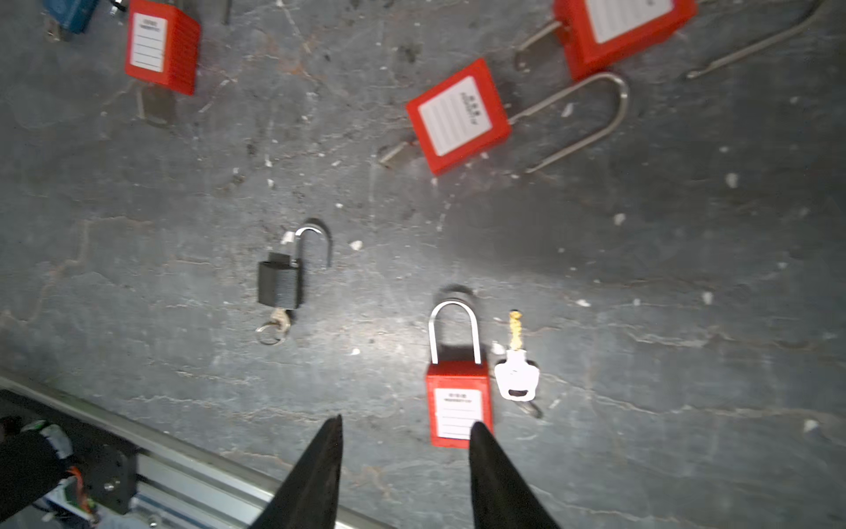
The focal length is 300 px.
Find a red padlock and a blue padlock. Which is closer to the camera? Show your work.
Red padlock: pixel (456, 379), depth ≈ 17.7 cm
Blue padlock: pixel (68, 20), depth ≈ 22.3 cm
Depths: 17.7 < 22.3
Closer: red padlock
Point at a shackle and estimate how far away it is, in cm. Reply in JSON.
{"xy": [447, 302], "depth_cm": 18.7}
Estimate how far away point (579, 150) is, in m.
0.16
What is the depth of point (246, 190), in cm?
21.8
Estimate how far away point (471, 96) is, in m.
0.15
